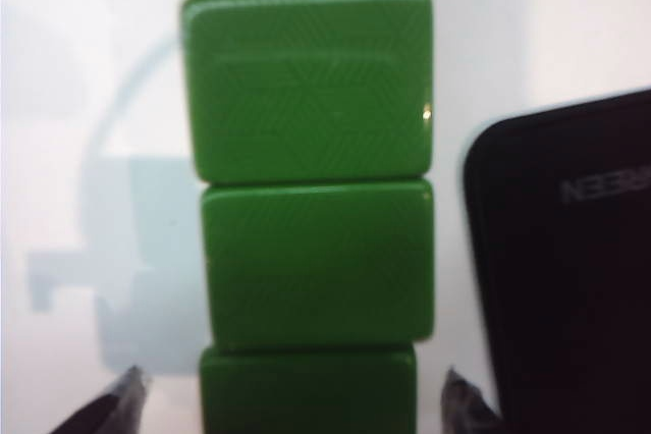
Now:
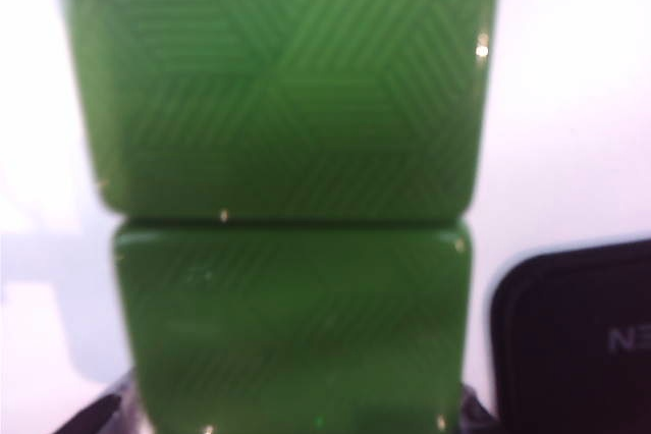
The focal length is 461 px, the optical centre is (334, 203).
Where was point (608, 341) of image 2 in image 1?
[561, 193]
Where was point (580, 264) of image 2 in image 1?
[531, 123]
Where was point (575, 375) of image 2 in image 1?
[539, 231]
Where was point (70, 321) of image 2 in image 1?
[102, 206]
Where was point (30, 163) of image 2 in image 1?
[80, 56]
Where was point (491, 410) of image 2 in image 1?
[472, 277]
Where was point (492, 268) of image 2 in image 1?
[462, 137]
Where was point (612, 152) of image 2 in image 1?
[545, 30]
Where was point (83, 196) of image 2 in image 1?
[122, 84]
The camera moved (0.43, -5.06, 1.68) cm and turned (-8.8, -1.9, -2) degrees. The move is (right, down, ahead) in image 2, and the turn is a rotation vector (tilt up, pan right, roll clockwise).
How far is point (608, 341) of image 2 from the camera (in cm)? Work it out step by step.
Match in image 1: (561, 193)
Lens distortion: small
Without the rotation = (561, 193) rotated by (8.8, 1.9, 2) degrees = (585, 129)
Shift in y = 129 - 341 = -212 px
Pixels from centre = 129 - 203 = -74 px
Depth = (focal length × move down - pixels from centre × move ahead) / shift = (461 × (-5.06) - (-74) × 1.68) / (-212) = (-2332.66 - (-124.32)) / (-212) = -2208.34 / (-212) = 10.4 cm
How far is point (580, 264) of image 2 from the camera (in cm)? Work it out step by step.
Match in image 1: (531, 123)
Lens distortion: small
Without the rotation = (531, 123) rotated by (8.8, 1.9, 2) degrees = (562, 53)
Shift in y = 53 - 264 = -211 px
Pixels from centre = 53 - 203 = -150 px
Depth = (focal length × move down - pixels from centre × move ahead) / shift = (461 × (-5.06) - (-150) × 1.68) / (-211) = (-2332.66 - (-252)) / (-211) = -2080.66 / (-211) = 9.9 cm
